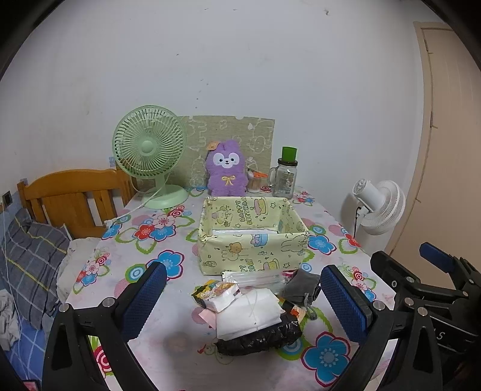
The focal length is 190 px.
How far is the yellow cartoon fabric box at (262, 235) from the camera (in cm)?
32.4
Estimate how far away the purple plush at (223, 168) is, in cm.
66.8
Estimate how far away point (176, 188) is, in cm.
65.0
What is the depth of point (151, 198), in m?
0.58
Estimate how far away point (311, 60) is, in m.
0.54
